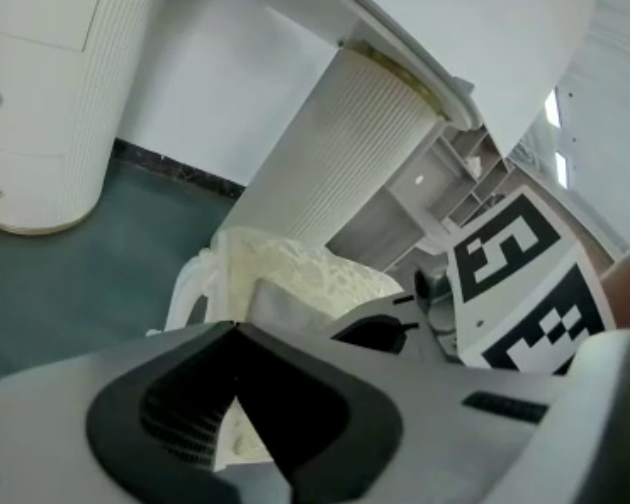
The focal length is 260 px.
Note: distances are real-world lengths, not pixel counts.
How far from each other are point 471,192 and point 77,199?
76.15 inches

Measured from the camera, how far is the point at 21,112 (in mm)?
201

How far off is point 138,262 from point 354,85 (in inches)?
28.22

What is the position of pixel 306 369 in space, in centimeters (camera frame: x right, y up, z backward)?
(-0.1, -3.5, -7.8)

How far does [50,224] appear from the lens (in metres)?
0.416

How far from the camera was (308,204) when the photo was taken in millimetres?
613

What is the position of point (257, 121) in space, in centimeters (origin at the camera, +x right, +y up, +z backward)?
(-20.0, 49.4, -87.2)

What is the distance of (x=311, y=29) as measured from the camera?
24.16 inches

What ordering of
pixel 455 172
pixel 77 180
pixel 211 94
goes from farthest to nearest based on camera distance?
1. pixel 455 172
2. pixel 211 94
3. pixel 77 180

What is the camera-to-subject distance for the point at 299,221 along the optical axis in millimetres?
639

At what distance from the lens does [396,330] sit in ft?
0.599

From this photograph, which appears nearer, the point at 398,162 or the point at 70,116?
the point at 70,116

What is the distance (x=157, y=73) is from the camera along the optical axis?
1.937ft

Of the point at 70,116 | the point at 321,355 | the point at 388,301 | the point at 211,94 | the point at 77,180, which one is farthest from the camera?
the point at 211,94

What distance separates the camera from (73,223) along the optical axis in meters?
0.490

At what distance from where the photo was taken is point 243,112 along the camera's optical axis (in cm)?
82.6

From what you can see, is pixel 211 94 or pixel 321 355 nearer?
pixel 321 355

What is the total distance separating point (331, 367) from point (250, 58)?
0.928 m

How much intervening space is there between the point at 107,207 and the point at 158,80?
47.0 centimetres

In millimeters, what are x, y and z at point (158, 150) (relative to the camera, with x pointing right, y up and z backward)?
(-584, 382, -798)

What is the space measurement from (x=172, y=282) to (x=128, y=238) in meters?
0.194

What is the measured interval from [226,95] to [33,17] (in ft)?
2.241

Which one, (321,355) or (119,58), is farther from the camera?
(119,58)
